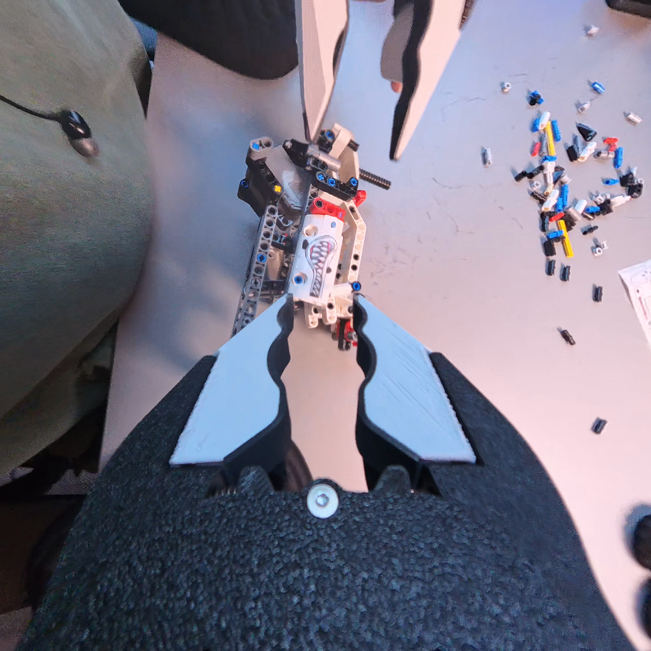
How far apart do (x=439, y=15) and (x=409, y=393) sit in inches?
7.49

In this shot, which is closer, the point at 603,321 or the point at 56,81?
the point at 56,81

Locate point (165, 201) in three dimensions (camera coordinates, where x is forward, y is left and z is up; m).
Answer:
(0.227, 0.133, 0.103)

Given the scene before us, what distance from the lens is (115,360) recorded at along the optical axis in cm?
20.6

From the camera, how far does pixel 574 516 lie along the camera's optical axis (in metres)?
0.25

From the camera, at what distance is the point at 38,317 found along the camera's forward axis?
150 millimetres

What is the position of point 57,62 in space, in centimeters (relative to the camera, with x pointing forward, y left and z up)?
(15.1, 14.8, 14.5)

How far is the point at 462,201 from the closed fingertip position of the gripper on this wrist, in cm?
21.0

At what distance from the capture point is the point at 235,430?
0.07 metres

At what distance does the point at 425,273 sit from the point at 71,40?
0.28m

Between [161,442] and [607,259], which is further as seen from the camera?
[607,259]

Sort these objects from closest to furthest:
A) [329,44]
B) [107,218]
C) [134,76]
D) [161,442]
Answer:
[161,442] → [329,44] → [107,218] → [134,76]

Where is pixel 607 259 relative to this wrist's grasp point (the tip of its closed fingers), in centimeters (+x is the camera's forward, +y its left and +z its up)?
(13.6, -29.7, 5.5)

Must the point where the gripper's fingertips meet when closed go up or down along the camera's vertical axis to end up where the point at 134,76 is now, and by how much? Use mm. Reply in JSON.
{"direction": "up", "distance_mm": 186}

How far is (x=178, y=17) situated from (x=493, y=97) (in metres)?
0.31

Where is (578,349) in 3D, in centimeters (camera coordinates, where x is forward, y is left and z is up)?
(26.9, -24.9, -2.3)

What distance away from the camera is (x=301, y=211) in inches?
7.26

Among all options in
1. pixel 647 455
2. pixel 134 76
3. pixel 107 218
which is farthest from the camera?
pixel 647 455

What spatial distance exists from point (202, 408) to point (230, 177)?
0.23 m

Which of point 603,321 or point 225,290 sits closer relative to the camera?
point 225,290

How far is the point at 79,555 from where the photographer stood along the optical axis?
1.88 inches

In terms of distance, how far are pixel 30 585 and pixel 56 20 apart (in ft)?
1.08

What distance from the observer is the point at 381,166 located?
26.2 cm

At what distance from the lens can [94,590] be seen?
43 mm

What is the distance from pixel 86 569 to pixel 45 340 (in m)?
0.17

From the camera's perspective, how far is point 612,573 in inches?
9.58

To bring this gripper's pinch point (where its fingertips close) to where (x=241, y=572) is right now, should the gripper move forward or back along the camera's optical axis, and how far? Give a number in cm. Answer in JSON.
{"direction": "back", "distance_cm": 11.0}
